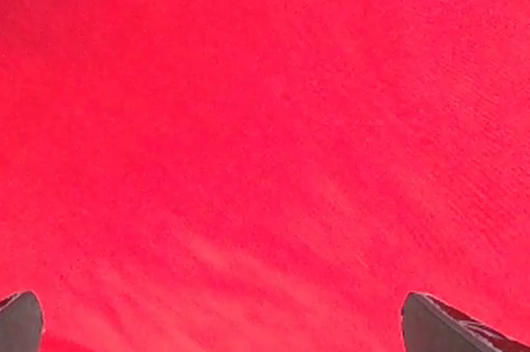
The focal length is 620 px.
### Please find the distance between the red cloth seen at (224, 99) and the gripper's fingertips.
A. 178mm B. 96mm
B

